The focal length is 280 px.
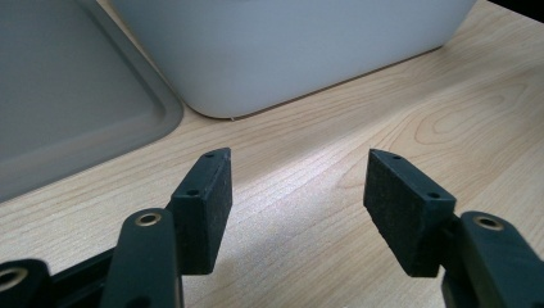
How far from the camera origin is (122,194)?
0.13 m

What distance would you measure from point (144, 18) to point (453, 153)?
0.21 meters

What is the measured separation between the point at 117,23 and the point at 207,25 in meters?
0.15

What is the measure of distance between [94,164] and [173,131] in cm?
4.4

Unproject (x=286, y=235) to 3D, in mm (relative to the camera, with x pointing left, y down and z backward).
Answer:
(-7, 38, -130)

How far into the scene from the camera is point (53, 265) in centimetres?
10.7

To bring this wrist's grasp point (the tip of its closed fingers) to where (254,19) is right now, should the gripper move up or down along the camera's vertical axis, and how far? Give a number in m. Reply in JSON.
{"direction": "up", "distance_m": 0.070}

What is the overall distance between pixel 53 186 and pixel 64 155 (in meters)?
0.02

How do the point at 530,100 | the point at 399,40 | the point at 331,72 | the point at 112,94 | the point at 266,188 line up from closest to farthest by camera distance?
1. the point at 266,188
2. the point at 112,94
3. the point at 331,72
4. the point at 399,40
5. the point at 530,100

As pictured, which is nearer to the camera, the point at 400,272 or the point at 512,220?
the point at 400,272

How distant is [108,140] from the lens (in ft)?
0.49

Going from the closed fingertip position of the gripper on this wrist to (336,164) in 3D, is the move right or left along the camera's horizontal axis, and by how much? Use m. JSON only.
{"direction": "right", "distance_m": 0.028}

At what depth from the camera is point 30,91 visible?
16.3 centimetres

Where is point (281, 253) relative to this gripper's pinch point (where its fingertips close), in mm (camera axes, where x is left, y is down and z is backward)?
(5, 37, -10)

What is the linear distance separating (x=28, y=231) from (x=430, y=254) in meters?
0.15

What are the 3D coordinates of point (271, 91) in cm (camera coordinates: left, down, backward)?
(0.1, -3.9, -17.3)

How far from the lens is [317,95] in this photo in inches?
8.12

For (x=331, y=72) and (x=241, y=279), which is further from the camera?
(x=331, y=72)

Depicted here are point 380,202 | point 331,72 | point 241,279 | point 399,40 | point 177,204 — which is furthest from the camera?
point 399,40

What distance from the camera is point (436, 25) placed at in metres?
0.24

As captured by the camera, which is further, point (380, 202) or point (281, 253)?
point (281, 253)

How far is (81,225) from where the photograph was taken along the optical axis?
0.12 metres

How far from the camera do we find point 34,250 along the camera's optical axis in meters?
0.11

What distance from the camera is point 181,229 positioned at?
70 millimetres

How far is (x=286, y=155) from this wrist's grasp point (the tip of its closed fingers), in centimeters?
4.9

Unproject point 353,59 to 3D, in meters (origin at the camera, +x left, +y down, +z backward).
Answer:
(-0.059, -0.069, -0.203)

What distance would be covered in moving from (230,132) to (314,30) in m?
0.08
